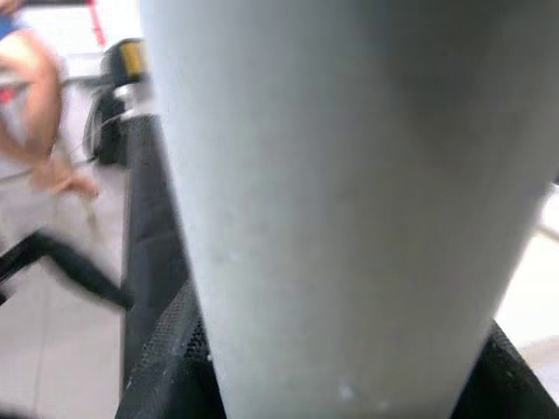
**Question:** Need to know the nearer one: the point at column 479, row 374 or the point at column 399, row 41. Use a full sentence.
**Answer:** From the camera's viewpoint, the closer of the point at column 479, row 374 and the point at column 399, row 41 is the point at column 399, row 41.

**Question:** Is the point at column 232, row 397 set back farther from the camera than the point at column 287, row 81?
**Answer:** Yes.

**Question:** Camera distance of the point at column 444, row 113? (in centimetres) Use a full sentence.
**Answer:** The camera is separated from the point at column 444, row 113 by 4.0 centimeters.

